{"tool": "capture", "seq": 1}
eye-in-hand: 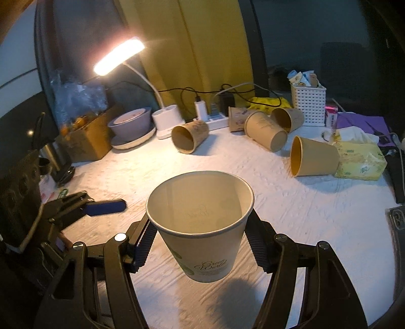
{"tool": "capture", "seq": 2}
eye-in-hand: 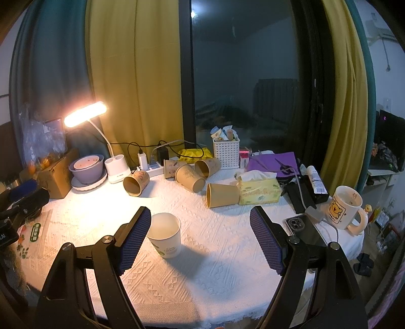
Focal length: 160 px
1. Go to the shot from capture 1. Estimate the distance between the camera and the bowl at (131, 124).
around 17.3 inches
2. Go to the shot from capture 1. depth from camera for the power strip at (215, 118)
around 18.0 inches
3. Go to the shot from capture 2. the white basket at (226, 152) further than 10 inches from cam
yes
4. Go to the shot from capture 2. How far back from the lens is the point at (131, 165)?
around 24.7 inches
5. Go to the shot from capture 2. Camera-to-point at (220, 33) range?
around 21.8 inches
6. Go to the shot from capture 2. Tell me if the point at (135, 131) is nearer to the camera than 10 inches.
no
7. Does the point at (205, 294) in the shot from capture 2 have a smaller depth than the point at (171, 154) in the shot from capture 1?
yes
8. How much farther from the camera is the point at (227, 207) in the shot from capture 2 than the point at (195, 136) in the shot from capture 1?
2.8 inches
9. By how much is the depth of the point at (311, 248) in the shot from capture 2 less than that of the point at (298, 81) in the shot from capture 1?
10.2 inches
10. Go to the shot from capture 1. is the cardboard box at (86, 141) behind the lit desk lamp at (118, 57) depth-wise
yes
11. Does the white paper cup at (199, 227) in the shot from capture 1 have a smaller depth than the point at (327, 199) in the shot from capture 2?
yes
